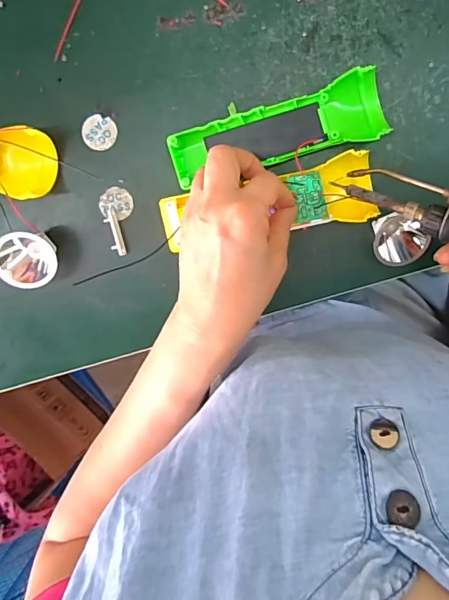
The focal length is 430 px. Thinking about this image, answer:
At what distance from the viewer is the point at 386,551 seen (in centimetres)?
18.6

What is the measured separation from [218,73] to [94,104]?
0.329 feet

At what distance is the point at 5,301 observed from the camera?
38.4 cm

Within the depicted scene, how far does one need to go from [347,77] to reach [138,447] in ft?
0.939

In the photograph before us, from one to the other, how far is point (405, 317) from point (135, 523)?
0.280 m

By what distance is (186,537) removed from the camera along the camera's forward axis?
0.675 feet

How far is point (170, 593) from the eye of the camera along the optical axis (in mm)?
192

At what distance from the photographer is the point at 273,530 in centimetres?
19.5

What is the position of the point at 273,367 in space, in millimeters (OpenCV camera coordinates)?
(30, 37, 256)

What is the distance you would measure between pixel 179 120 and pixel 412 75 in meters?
0.185

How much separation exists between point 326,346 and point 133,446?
0.448ft

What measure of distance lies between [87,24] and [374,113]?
0.756 ft

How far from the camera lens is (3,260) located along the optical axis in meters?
0.349

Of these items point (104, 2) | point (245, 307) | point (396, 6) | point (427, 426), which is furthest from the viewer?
point (104, 2)

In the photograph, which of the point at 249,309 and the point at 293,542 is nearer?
the point at 293,542

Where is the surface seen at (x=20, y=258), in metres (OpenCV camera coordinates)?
(-0.153, -0.036, 0.355)

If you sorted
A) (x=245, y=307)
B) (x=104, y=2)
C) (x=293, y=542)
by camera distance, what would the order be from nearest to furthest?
(x=293, y=542) → (x=245, y=307) → (x=104, y=2)

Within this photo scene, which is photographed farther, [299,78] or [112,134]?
[112,134]

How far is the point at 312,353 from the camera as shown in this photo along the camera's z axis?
27.0cm

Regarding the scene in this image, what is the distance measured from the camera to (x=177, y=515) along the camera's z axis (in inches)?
8.35

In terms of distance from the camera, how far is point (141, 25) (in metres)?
0.315

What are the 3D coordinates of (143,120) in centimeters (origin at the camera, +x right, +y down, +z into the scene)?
(-6.2, -14.2, 33.3)
